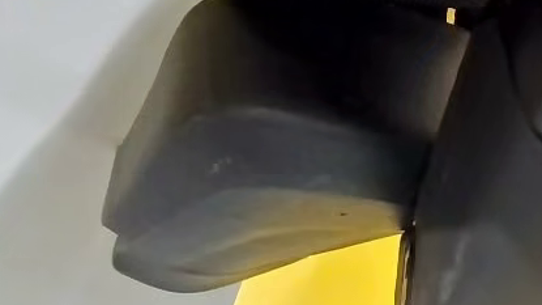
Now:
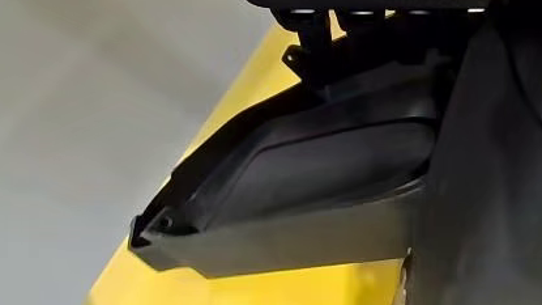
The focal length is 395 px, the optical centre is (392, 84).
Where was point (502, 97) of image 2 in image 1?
on the gripper
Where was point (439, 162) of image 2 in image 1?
on the gripper
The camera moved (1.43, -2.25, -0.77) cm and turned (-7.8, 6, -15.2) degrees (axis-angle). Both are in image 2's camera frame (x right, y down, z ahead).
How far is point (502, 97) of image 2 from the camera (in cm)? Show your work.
In image 1: it moves with the camera, so can't triangulate
Depth by eye ≈ 6.4 cm
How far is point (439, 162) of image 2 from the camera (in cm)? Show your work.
In image 1: it moves with the camera, so can't triangulate
Depth by eye ≈ 8.1 cm
